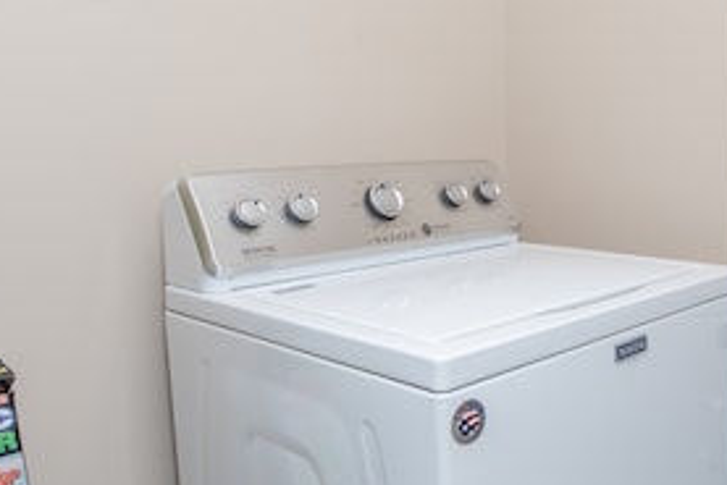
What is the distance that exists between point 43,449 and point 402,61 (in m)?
0.96

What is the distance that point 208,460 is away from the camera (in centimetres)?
135

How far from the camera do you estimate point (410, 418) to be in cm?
92

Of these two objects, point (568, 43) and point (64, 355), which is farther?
point (568, 43)

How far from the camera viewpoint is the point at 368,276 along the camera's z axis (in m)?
1.37

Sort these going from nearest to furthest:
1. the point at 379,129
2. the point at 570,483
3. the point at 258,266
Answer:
1. the point at 570,483
2. the point at 258,266
3. the point at 379,129

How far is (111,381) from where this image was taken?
1.42 meters

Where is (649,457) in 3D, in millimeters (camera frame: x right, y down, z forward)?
(430, 327, 1142)

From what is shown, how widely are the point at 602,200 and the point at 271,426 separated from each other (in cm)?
92

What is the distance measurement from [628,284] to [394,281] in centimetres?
38

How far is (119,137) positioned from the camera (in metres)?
1.39

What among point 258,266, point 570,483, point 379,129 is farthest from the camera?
point 379,129

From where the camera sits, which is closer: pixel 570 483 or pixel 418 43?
pixel 570 483

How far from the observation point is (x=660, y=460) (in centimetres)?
116

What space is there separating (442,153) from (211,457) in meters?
0.81

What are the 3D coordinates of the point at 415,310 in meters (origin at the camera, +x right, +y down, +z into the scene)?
(0.08, 0.09, 1.11)

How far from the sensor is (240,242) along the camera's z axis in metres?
1.31

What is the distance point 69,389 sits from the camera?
1.38m

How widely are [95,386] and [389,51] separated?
83 centimetres

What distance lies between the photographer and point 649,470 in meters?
1.14

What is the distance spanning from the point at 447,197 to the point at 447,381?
2.27ft

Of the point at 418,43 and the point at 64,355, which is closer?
the point at 64,355

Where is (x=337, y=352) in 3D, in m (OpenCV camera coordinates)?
(-0.02, 0.14, 1.02)
